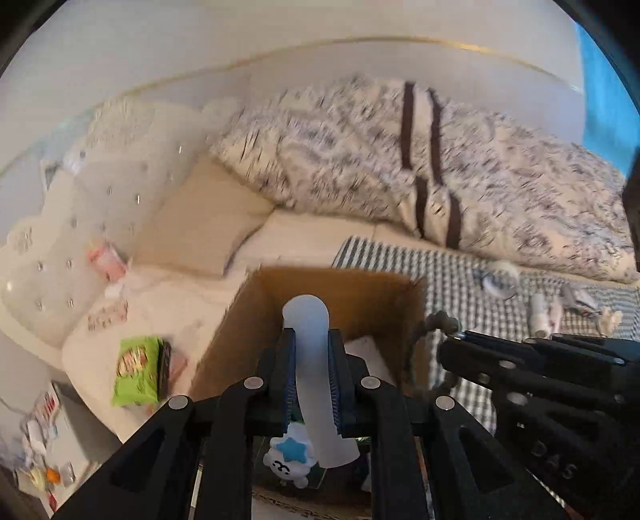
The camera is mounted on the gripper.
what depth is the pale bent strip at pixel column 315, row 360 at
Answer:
Somewhere near 0.099 m.
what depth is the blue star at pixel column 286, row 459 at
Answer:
Somewhere near 0.174 m.
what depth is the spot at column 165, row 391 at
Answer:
Somewhere near 0.321 m.
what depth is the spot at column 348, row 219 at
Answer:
Somewhere near 0.649 m.
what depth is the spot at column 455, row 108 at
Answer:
Somewhere near 0.552 m.
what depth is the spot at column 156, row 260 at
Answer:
Somewhere near 0.594 m.
